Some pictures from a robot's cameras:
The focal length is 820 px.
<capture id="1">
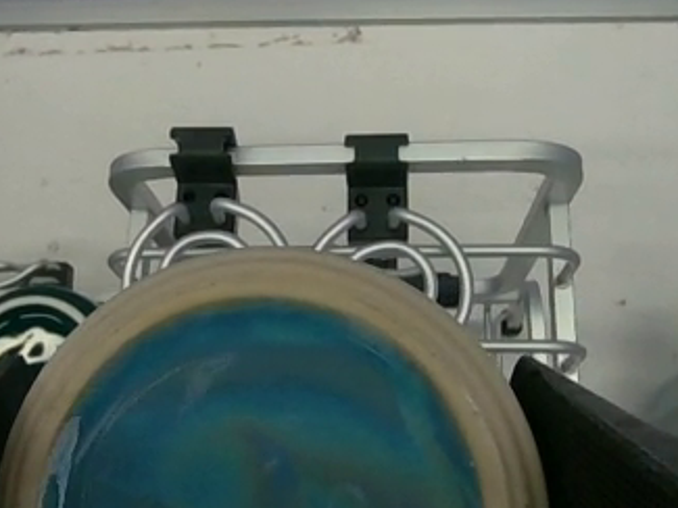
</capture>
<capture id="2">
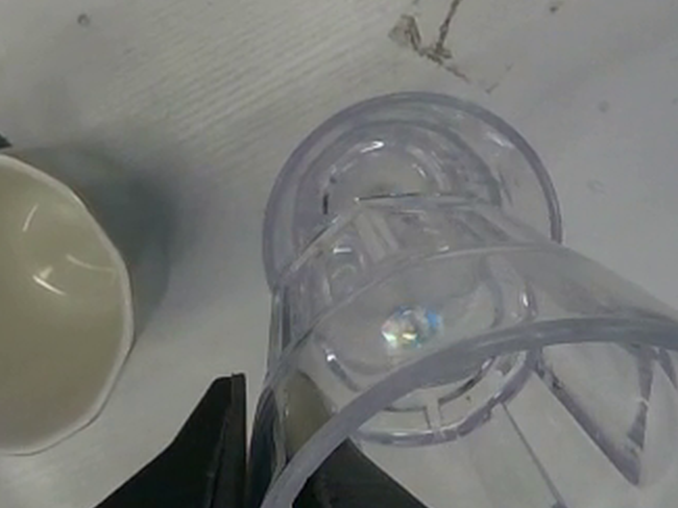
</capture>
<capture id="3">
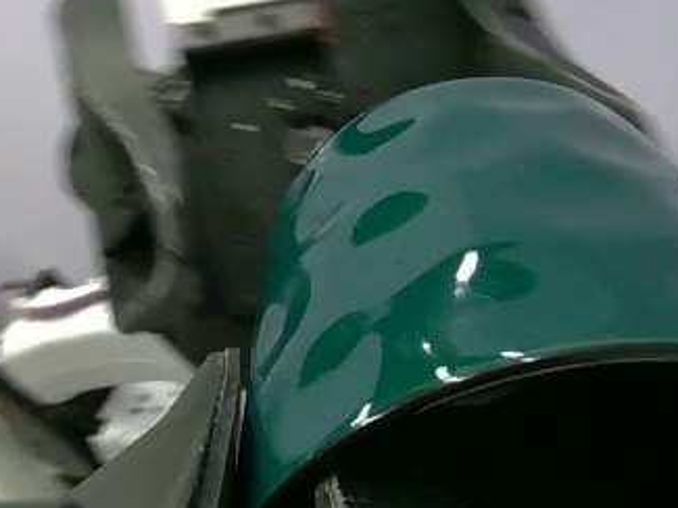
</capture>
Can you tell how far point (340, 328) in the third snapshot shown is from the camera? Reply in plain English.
Point (340, 328) in the third snapshot shown lies at roughly 0.100 meters from the camera.
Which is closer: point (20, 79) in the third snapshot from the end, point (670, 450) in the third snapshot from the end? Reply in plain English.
Of point (20, 79) in the third snapshot from the end and point (670, 450) in the third snapshot from the end, the one in front from the camera's view is point (670, 450) in the third snapshot from the end.
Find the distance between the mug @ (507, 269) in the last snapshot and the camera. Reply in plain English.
The depth of the mug @ (507, 269) in the last snapshot is 0.096 meters.
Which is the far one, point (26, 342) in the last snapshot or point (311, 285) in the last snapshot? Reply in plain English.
In terms of distance to the camera, between point (26, 342) in the last snapshot and point (311, 285) in the last snapshot the larger belongs to point (26, 342) in the last snapshot.
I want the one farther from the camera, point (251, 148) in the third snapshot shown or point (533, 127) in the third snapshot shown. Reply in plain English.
Between point (251, 148) in the third snapshot shown and point (533, 127) in the third snapshot shown, the more distant from the lens is point (251, 148) in the third snapshot shown.
